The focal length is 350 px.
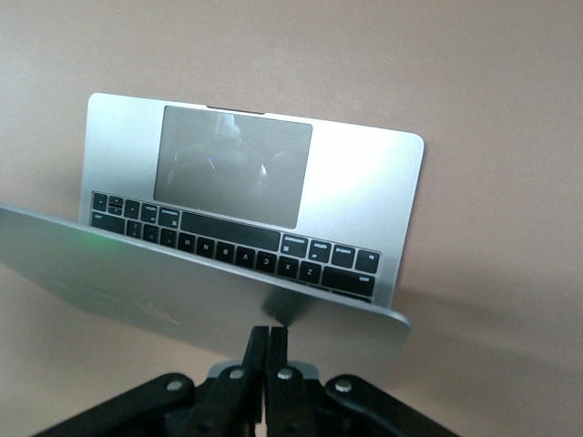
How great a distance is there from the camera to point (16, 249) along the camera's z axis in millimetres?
207

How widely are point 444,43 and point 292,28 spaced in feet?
0.385

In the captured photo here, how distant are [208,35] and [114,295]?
22.7 centimetres

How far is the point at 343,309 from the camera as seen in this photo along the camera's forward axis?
0.433ft

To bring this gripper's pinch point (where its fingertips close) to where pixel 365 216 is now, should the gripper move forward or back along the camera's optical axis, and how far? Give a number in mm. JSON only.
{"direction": "forward", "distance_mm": 108}

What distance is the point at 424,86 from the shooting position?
0.262 m

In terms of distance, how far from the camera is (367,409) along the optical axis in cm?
9.8

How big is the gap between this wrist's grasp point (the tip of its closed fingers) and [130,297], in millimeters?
98

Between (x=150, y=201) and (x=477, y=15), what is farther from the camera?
(x=150, y=201)

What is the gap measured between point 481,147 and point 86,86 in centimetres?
35.8

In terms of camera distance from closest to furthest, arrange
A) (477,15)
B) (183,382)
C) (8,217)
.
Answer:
(183,382) < (8,217) < (477,15)

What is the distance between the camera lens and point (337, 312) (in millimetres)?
136

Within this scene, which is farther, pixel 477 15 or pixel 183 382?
pixel 477 15

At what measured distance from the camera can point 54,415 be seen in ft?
1.261

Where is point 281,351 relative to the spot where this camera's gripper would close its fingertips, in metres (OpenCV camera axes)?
(0.006, -0.009, -0.029)

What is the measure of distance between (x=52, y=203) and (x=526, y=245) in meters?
0.433

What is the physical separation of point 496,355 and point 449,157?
153 millimetres

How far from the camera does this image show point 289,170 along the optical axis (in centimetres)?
28.5

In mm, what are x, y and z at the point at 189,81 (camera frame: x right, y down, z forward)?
(-93, -123, 312)

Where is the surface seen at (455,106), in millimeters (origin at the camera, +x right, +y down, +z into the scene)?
(118, -84, 258)

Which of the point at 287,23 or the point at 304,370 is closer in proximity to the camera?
the point at 304,370

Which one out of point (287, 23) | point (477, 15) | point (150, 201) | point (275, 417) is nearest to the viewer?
point (275, 417)

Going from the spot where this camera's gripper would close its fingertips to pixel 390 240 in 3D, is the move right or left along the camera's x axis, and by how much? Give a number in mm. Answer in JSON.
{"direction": "right", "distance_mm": 84}

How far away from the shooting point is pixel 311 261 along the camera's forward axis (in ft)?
0.940

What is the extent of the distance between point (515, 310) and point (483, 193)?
0.295 feet

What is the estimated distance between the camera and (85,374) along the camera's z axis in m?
0.368

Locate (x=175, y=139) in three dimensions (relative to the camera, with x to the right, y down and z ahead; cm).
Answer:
(-10.5, -7.1, 31.0)
